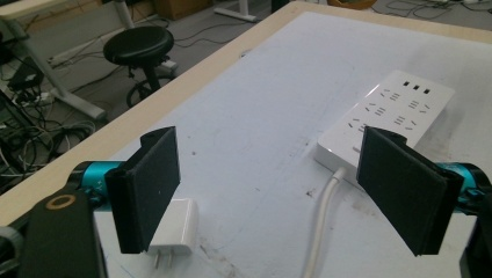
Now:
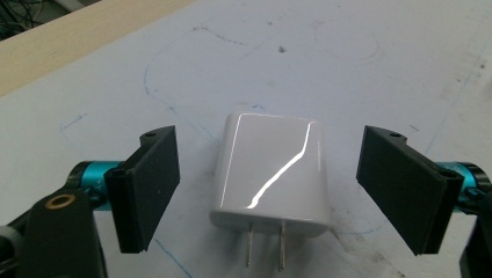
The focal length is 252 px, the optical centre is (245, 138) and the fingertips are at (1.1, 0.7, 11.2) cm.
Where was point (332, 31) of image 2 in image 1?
[225, 135]
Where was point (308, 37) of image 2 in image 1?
[210, 142]
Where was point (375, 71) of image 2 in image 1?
[243, 158]
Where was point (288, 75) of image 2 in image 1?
[194, 170]
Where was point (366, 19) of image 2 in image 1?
[246, 122]
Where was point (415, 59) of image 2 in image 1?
[269, 146]
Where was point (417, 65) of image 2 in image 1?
[269, 149]
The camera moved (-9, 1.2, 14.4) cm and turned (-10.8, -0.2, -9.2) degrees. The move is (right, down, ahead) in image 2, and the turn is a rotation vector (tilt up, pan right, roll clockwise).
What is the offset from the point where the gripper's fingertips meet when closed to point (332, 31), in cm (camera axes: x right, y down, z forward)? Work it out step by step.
Same point in image 1: (225, 135)
Lens distortion: small
Corrected for the turn = (225, 135) rotated by (10.8, 0.2, 9.2) degrees = (230, 84)
Shift in x = 230 - 332 = -102 px
Pixels from centre = 230 - 245 = -15 px
Depth = (focal length * move right - pixels from centre * move ahead) / shift = (252 * (-9) - (-15) * 14.4) / (-102) = (-2268 - (-216)) / (-102) = -2052 / (-102) = 20.1 cm
Right of the camera = (x - centre x) * depth / focal length = (332 - 245) * 20.1 / 252 = 6.9 cm
Down from the camera = (y - centre y) * depth / focal length = (31 - 138) * 20.1 / 252 = -8.5 cm
From the fingertips = (right, down, depth) - fingertips = (6.9, -8.5, 20.1) - (1.1, 0.7, 11.2) = (5.8, -9.2, 8.9) cm
Between the fingers? no
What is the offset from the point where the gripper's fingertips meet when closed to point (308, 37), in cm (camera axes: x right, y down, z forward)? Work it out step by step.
Same point in image 1: (210, 142)
Lens distortion: small
Corrected for the turn = (210, 142) rotated by (10.8, 0.2, 9.2) degrees = (214, 89)
Shift in x = 214 - 308 = -94 px
Pixels from centre = 214 - 245 = -31 px
Depth = (focal length * move right - pixels from centre * move ahead) / shift = (252 * (-9) - (-31) * 14.4) / (-94) = (-2268 - (-446.4)) / (-94) = -1821.6 / (-94) = 19.4 cm
Right of the camera = (x - centre x) * depth / focal length = (308 - 245) * 19.4 / 252 = 4.8 cm
Down from the camera = (y - centre y) * depth / focal length = (37 - 138) * 19.4 / 252 = -7.8 cm
From the fingertips = (right, down, depth) - fingertips = (4.8, -7.8, 19.4) - (1.1, 0.7, 11.2) = (3.7, -8.5, 8.2) cm
Between the fingers? no
